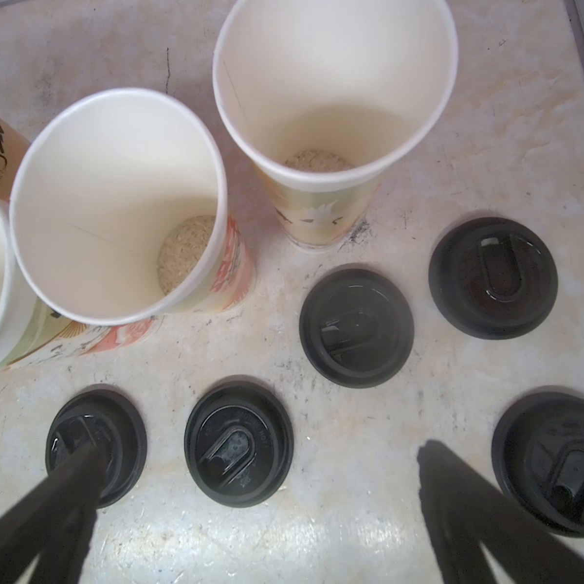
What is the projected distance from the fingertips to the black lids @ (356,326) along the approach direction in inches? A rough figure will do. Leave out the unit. 6
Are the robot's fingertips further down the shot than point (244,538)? no
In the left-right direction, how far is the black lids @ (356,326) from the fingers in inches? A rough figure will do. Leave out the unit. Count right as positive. 3
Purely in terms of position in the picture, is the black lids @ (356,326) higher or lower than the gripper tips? higher
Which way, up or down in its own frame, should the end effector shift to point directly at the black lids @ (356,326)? down
